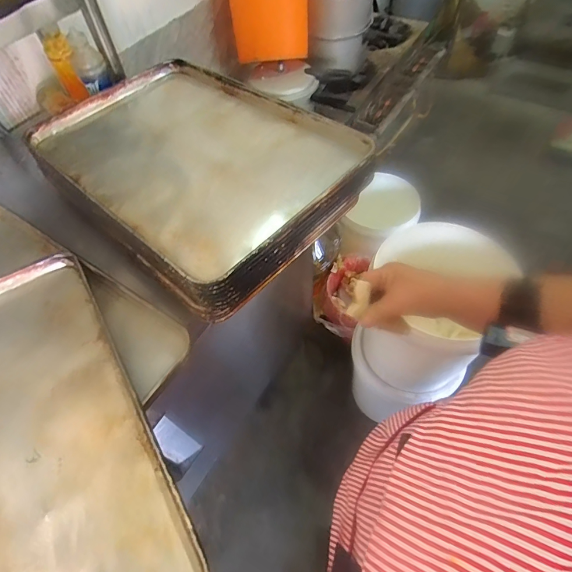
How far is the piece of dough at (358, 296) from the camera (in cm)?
44.1
